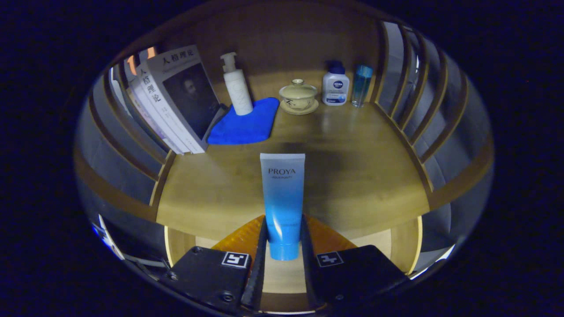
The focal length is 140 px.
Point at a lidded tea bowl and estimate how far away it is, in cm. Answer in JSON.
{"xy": [298, 97], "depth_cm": 25.8}
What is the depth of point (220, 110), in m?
0.33
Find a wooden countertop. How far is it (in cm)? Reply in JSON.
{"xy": [361, 176], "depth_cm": 20.4}
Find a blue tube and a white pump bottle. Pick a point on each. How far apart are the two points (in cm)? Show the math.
Blue tube: at (282, 202), depth ≈ 12.2 cm
White pump bottle: at (236, 86), depth ≈ 24.5 cm
Difference across the image ≈ 24.3 cm
Depth difference = 24.5 - 12.2 = 12.3 cm
Straight-line distance = sqrt(difference across the image^2 + depth difference^2) = sqrt(24.3^2 + 12.3^2) = 27.2 cm
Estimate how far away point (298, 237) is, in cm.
12.3
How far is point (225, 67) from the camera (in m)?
0.20
